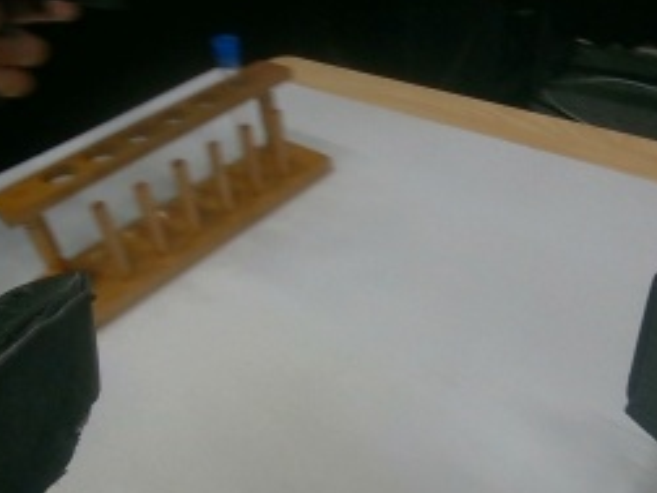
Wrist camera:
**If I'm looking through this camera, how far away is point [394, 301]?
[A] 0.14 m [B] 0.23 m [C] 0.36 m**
[C]

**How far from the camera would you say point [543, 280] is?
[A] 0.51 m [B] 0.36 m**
[B]

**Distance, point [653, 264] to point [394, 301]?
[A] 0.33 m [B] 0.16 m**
[B]

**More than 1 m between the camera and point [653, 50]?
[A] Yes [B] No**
[A]

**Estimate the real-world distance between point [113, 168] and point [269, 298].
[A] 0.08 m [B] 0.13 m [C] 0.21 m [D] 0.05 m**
[B]

